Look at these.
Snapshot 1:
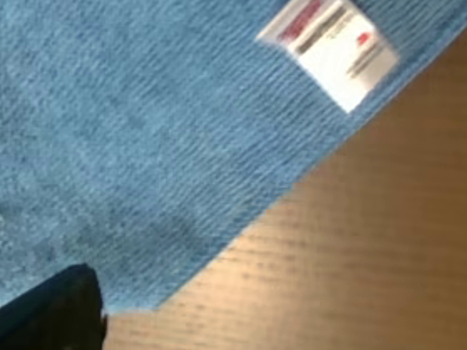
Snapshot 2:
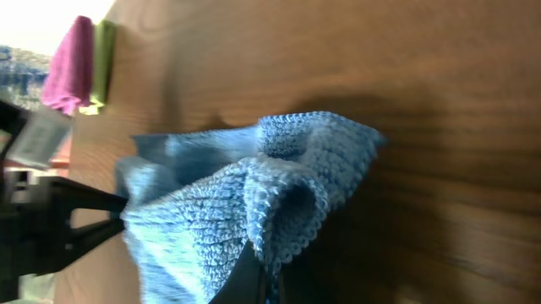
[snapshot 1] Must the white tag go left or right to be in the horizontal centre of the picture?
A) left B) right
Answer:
A)
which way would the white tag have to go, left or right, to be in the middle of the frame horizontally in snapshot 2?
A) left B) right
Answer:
B)
